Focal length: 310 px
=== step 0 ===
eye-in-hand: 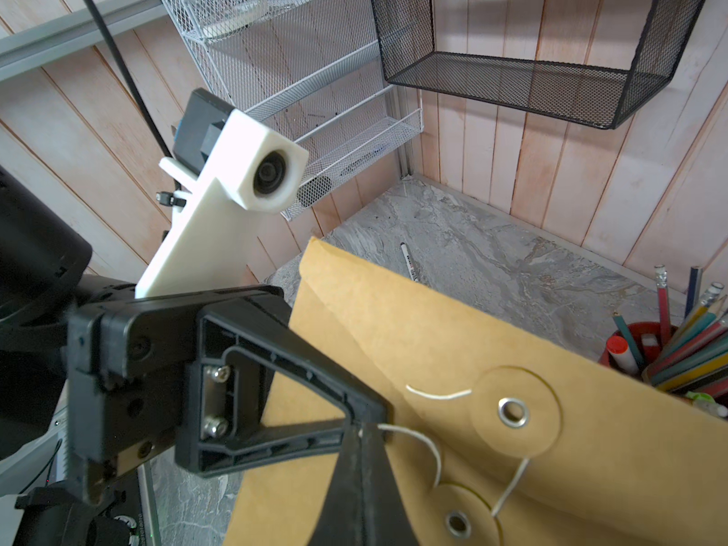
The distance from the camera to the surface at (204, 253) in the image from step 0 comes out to 13.1 centimeters.
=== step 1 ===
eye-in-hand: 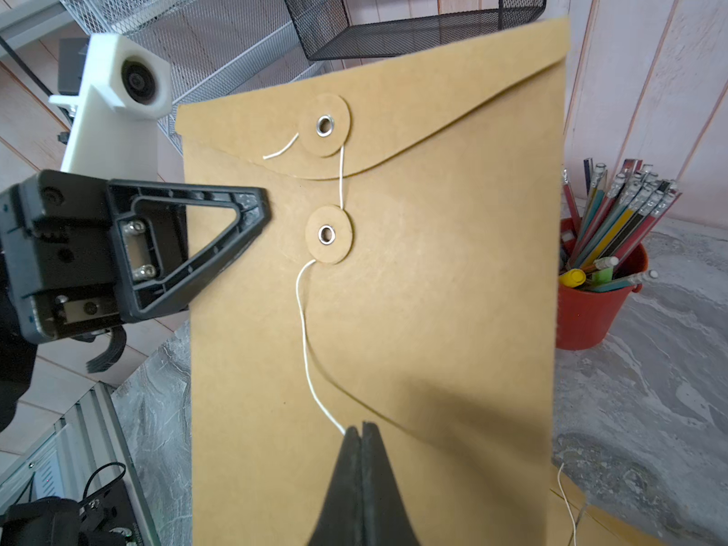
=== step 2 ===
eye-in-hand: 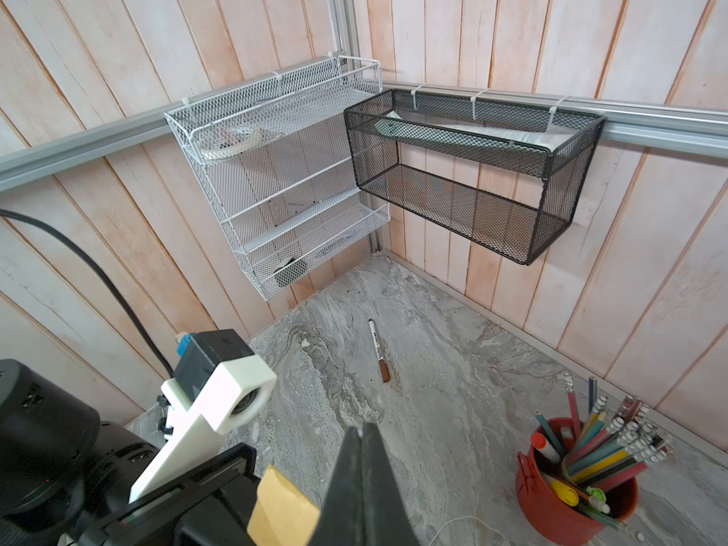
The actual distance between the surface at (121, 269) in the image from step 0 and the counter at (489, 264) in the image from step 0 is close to 63.3 centimeters.
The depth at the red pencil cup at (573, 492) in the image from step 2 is 30.5 centimeters.
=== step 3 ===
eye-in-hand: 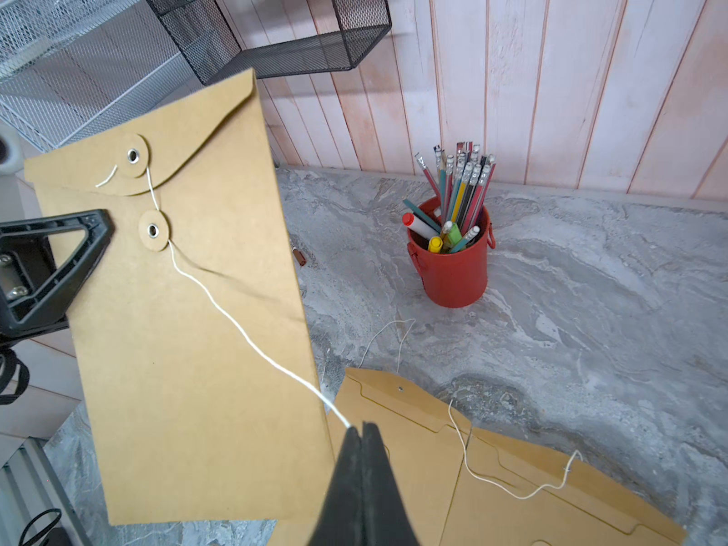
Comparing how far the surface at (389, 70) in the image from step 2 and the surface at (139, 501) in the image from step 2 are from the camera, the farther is the surface at (389, 70) in the image from step 2.
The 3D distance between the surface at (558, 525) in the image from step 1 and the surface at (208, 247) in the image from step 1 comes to 36.9 centimeters.
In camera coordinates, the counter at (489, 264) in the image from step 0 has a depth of 53.4 centimeters.
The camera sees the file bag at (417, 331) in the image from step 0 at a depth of 9.9 centimeters.
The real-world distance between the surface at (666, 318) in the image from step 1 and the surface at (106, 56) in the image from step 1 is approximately 54.5 centimeters.
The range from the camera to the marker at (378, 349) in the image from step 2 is 61.6 centimeters.
